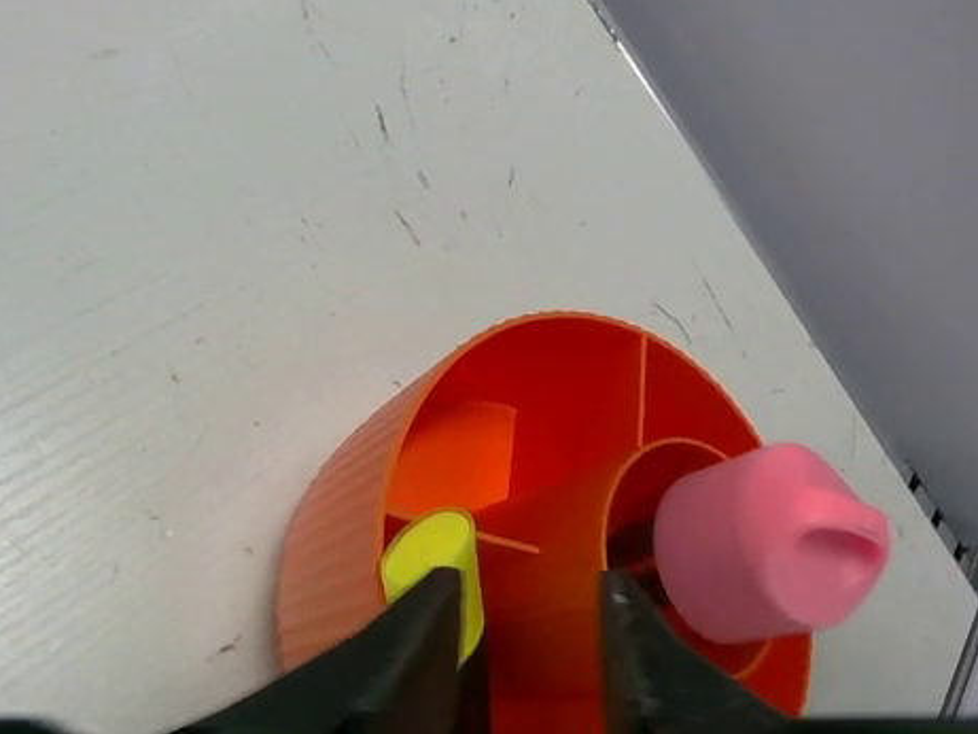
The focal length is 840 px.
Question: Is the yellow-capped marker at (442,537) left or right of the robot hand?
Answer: left

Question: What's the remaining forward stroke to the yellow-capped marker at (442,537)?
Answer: 2.5 cm

